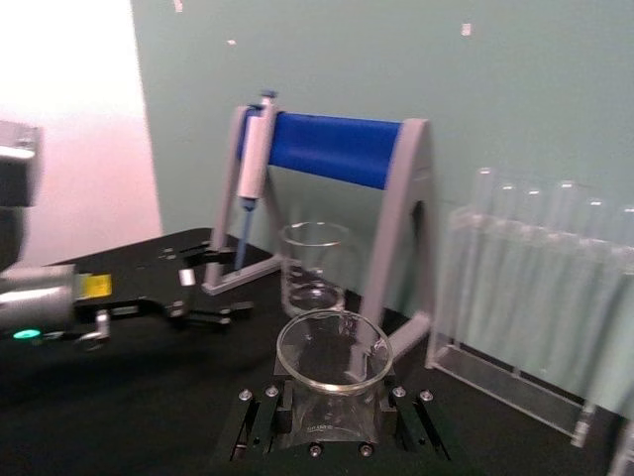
Input: i need the depth for the point at (585, 304)
Tell me briefly.
Output: Depth: 37.9 cm.
Input: How far back from the lens is the point at (313, 60)? Tell me briefly.
Output: 55.2 cm or so.
Input: The point at (611, 277) closer than 70 cm to the lens?
Output: yes
Input: What's the depth to the point at (378, 130)? Tell me briefly.
Output: About 39.7 cm.
